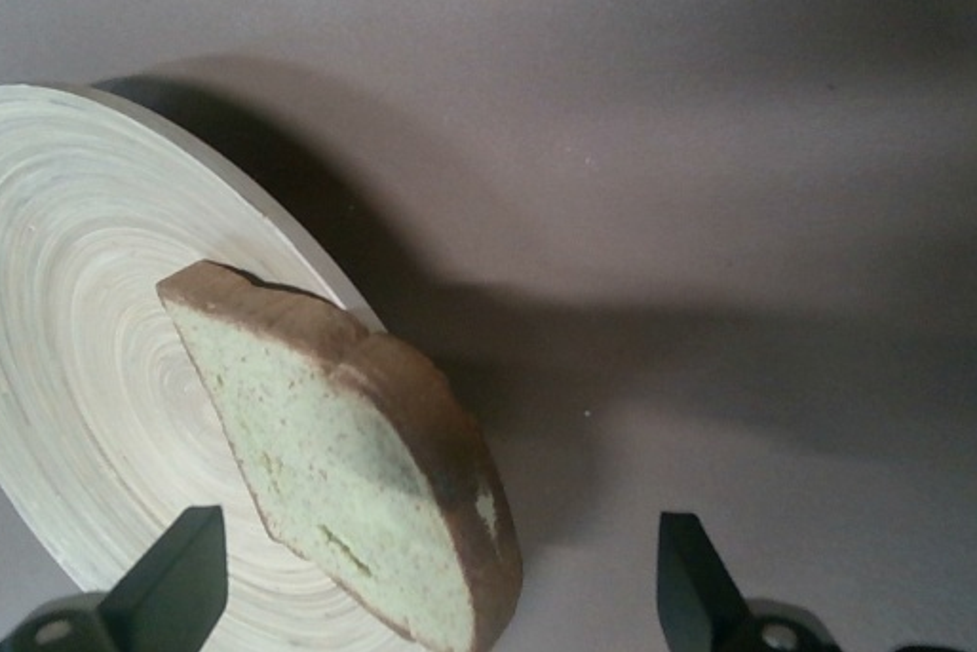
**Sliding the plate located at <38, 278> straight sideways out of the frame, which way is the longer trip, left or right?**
right

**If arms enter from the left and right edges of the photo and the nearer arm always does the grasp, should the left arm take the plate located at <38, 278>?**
yes

